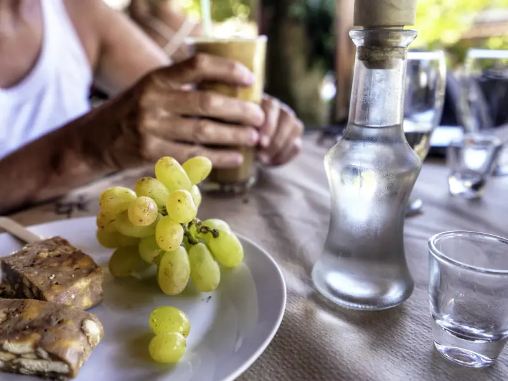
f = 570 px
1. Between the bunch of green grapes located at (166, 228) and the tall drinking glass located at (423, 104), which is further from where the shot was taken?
The tall drinking glass.
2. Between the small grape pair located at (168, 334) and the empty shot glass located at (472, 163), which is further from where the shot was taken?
The empty shot glass.
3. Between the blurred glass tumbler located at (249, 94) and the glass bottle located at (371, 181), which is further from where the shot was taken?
The blurred glass tumbler.
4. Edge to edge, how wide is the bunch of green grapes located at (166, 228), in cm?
9.1 cm.
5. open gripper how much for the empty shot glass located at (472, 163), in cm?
4.5 cm.
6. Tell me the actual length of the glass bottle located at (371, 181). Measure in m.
0.170 m.
